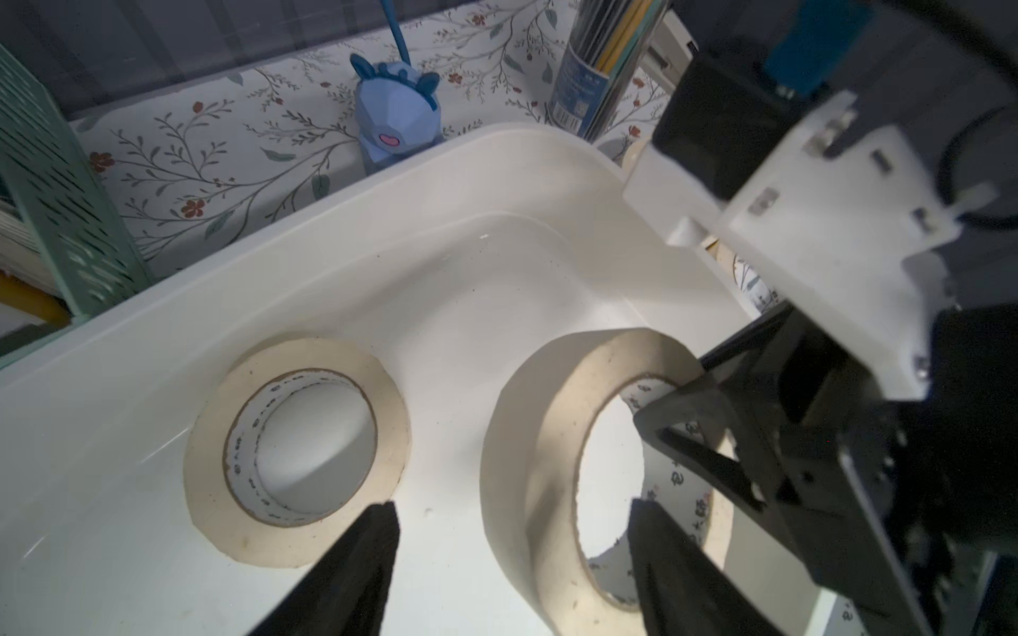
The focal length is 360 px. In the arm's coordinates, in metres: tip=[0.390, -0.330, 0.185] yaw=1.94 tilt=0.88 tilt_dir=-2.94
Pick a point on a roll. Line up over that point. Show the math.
Roll: at (266, 535)
Where the gripper would land: (496, 511)
Offset right in the picture ≈ -0.107 m
Offset up in the picture ≈ -0.018 m
Picture right, in the arm's axes = (cos(yaw), sin(yaw)) = (cos(1.94), sin(1.94)) = (-0.361, 0.933)
Picture up, in the arm's axes = (-sin(yaw), cos(yaw)) = (-0.933, -0.361)
Move = offset right × picture right + offset up × picture up = -0.107 × (-0.361, 0.933) + (-0.018) × (-0.933, -0.361) = (0.055, -0.093) m
New position = tip + move = (0.390, -0.330) + (0.055, -0.093) = (0.445, -0.423) m
Distance to move = √(0.055² + (-0.093)²) = 0.108 m
Lined up before the move (within 0.02 m)? 0.108 ≥ 0.02, so no
